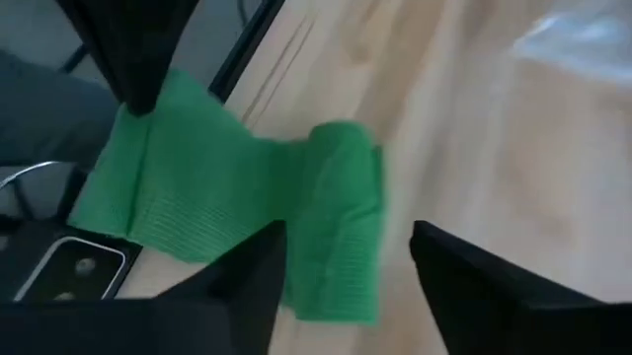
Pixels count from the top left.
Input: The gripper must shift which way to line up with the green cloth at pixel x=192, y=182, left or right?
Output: left
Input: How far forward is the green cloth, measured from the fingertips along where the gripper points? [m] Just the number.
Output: 0.071
